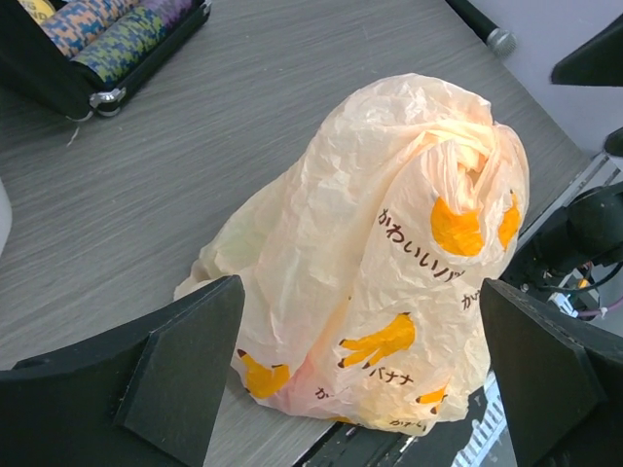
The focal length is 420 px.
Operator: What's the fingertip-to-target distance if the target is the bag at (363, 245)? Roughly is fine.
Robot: It's 9 cm.
